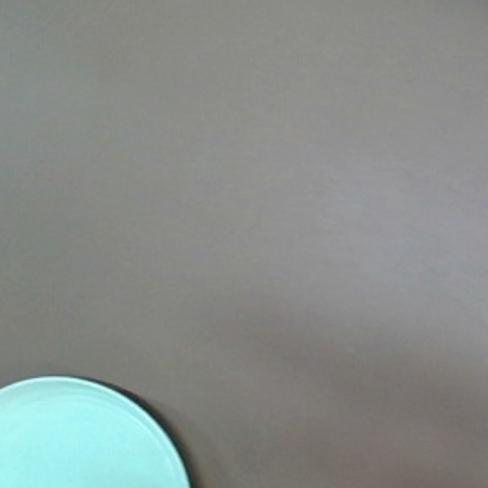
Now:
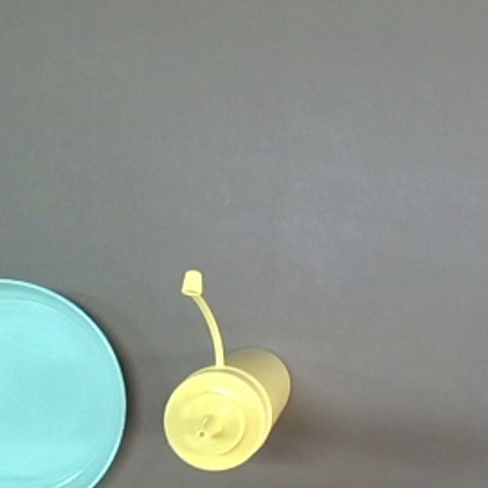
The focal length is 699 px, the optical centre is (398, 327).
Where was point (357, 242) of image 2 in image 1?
[482, 431]
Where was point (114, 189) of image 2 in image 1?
[232, 308]
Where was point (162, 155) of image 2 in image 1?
[292, 284]
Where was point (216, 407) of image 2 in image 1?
out of view
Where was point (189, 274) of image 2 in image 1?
out of view
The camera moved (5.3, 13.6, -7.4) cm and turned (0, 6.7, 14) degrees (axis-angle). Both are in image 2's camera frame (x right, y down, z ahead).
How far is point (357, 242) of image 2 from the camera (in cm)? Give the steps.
Match in image 1: (482, 431)
Lens distortion: small
With the camera's turn undone = (482, 431) rotated by (0, -6.7, -14) degrees = (423, 417)
Parallax in y = 417 - 242 = 175 px
Pixels from centre = 417 - 327 = 90 px
Depth = (focal length × move down - pixels from centre × move ahead) / parallax = (699 × 13.6 - 90 × (-7.4)) / 175 = (9506.4 - (-666)) / 175 = 10172.4 / 175 = 58.1 cm
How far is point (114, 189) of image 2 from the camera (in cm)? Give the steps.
Match in image 1: (232, 308)
Lens distortion: small
With the camera's turn undone = (232, 308) rotated by (0, -6.7, -14) degrees = (144, 360)
Parallax in y = 360 - 189 = 171 px
Pixels from centre = 360 - 327 = 33 px
Depth = (focal length × move down - pixels from centre × move ahead) / parallax = (699 × 13.6 - 33 × (-7.4)) / 171 = (9506.4 - (-244.2)) / 171 = 9750.6 / 171 = 57.0 cm
